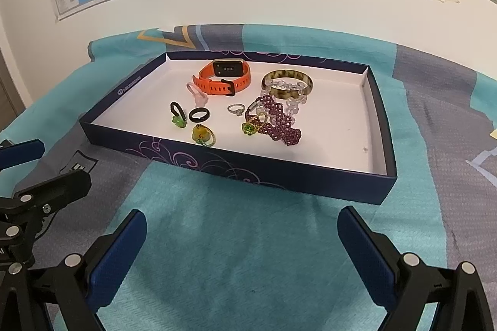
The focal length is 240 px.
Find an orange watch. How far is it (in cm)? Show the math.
Pixel: (238, 69)
Edges: (192, 77), (250, 77)
Apparent size = 250 - 192 = 58 px
Physical size ≈ 7.1 cm
Depth = focal length * physical size / apparent size = 240 * 7.1 / 58 = 29.4 cm
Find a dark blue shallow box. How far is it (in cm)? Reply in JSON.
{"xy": [289, 175], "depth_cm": 15.7}
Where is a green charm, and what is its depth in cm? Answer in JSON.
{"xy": [249, 128], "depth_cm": 22.0}
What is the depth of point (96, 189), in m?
0.184
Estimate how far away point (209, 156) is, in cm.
17.1
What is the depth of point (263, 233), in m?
0.147
